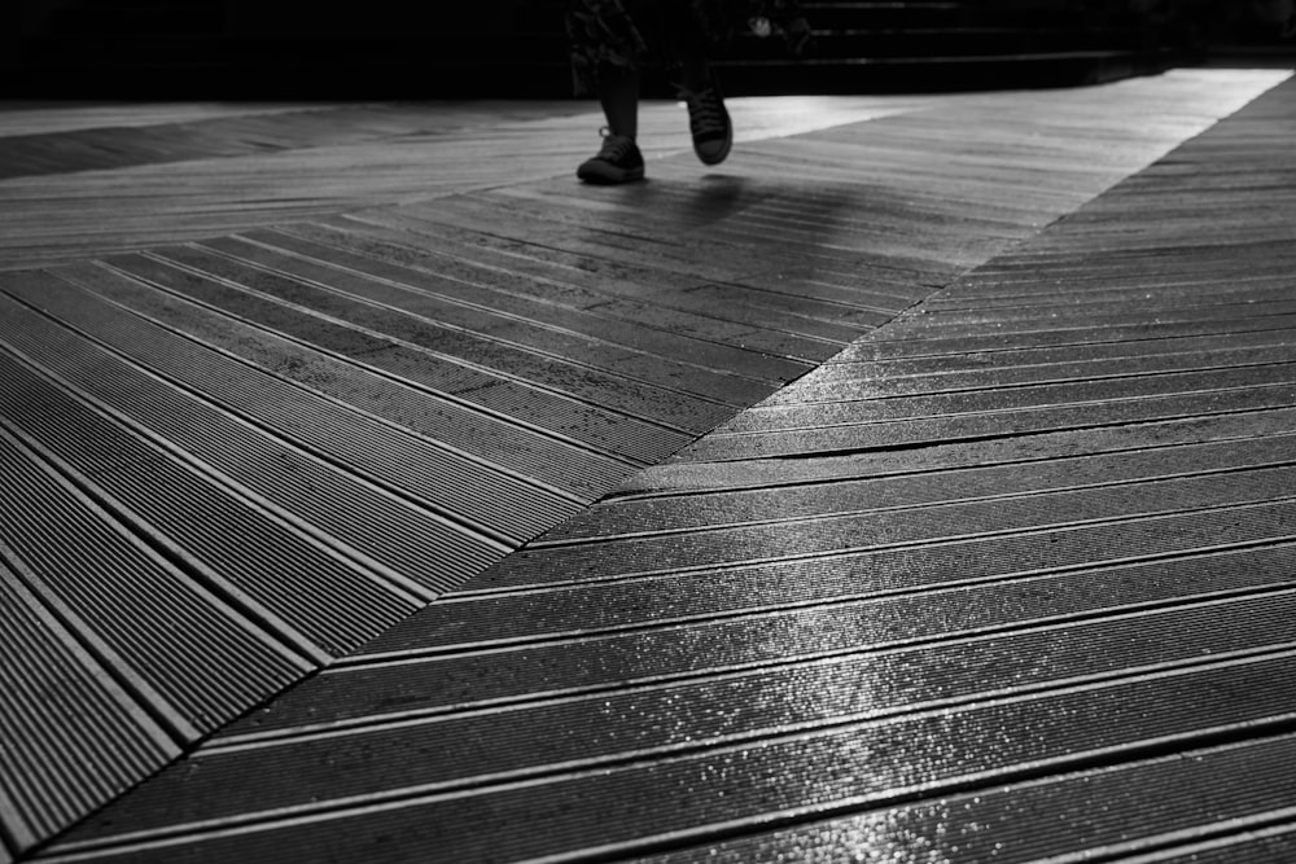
In camera coordinates, the grooved decking board at (368, 389) has a depth of ten feet.
Pixel (1261, 688) appears at a camera distance of eight feet.
Pixel (353, 476) has a depth from the camera of nine feet.
From the viewpoint of this photo, pixel (161, 652) is eight feet away.
Pixel (208, 617) has a depth from the camera of eight feet.
Straight-line distance, the grooved decking board at (368, 389) to pixel (208, 617): two feet.
